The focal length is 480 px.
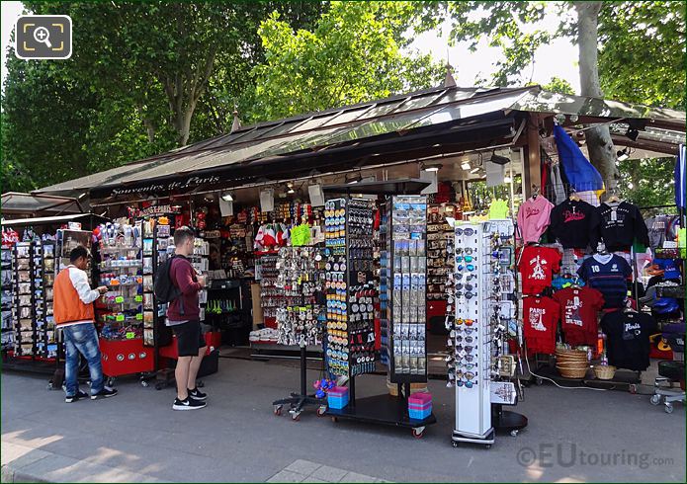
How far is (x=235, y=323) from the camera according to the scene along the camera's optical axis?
911cm

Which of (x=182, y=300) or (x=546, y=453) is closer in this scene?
(x=546, y=453)

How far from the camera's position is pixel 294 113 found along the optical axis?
1527 cm

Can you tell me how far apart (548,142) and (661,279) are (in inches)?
98.7

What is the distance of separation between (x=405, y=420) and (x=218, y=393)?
2.66m

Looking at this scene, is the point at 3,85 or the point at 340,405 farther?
the point at 3,85

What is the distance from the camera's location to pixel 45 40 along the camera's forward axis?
5.77m

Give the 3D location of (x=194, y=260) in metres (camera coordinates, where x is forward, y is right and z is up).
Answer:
(7.04, -2.17, -0.27)

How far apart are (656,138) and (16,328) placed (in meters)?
9.87

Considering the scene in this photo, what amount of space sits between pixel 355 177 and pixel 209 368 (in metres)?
3.66

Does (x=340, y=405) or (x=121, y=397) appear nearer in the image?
(x=340, y=405)

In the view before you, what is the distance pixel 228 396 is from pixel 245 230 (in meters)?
4.62

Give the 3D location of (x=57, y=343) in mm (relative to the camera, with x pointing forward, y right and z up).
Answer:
(6680, -3942, -1398)

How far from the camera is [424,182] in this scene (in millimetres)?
4473

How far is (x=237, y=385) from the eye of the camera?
6230 mm

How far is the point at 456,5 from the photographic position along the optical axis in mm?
5340

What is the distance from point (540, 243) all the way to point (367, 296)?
2738 millimetres

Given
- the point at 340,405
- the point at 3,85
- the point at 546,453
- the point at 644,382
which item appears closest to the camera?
the point at 546,453

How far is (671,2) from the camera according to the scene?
597 centimetres

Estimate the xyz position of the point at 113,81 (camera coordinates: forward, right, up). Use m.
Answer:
(14.98, -7.13, 4.97)

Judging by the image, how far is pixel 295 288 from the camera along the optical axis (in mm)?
5594

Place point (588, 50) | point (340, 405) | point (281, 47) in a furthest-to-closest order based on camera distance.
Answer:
1. point (281, 47)
2. point (588, 50)
3. point (340, 405)

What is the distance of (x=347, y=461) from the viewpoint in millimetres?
3779
